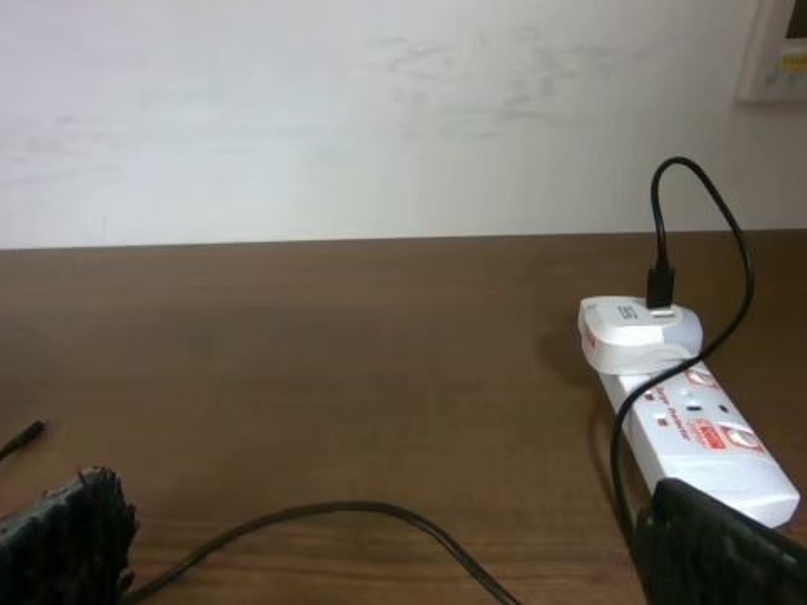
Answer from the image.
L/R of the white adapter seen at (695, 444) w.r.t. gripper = right
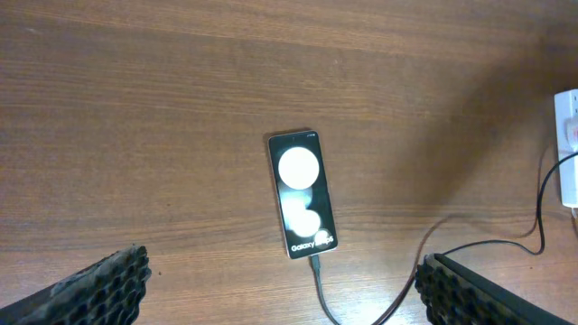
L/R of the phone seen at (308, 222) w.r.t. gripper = right
